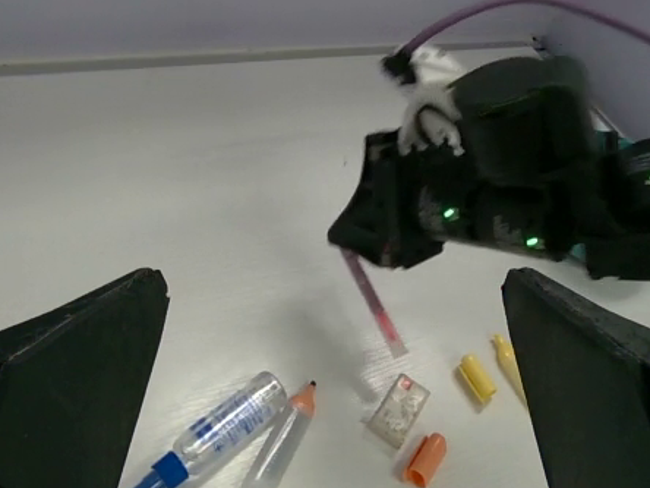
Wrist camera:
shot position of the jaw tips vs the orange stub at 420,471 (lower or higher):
higher
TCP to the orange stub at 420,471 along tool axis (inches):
1.7
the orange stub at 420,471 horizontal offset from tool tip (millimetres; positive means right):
56
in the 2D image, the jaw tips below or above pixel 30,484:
above
